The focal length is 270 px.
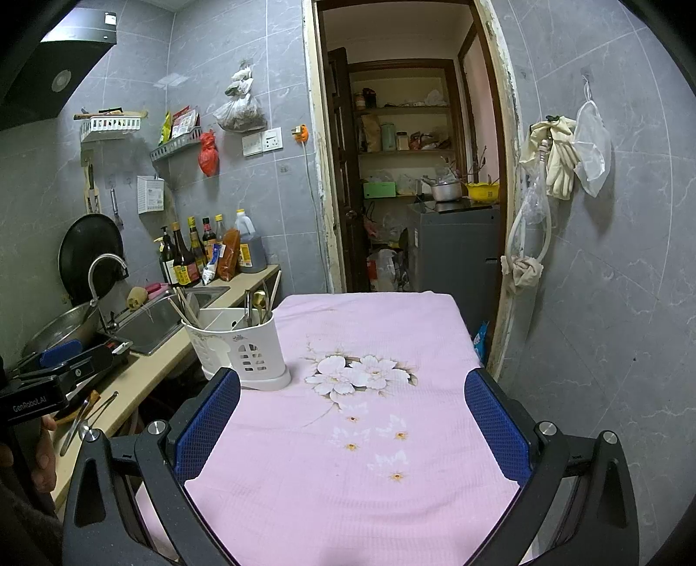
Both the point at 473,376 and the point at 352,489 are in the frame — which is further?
the point at 352,489

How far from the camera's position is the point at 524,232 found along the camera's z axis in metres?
0.802

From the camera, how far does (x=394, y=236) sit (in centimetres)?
207.4

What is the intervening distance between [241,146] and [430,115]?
5.557 feet

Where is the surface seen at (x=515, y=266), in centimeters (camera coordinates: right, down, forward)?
(57.2, -9.6, 79.2)

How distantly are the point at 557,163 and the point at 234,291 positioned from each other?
1.102 metres

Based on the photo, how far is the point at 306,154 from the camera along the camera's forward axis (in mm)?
872

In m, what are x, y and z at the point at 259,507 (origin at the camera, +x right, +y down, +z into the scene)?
(-0.104, 0.244, 0.221)

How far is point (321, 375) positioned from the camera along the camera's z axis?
1.478 feet

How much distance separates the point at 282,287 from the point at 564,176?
1.129m

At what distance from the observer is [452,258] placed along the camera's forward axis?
1.308 m

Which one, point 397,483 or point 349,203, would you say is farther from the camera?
point 349,203

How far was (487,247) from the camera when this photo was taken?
1.253m

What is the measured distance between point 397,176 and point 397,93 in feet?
2.472

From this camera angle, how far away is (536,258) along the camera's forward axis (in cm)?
78.7

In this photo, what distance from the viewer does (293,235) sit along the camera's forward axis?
3.308 ft

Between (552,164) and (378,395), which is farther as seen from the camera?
(552,164)
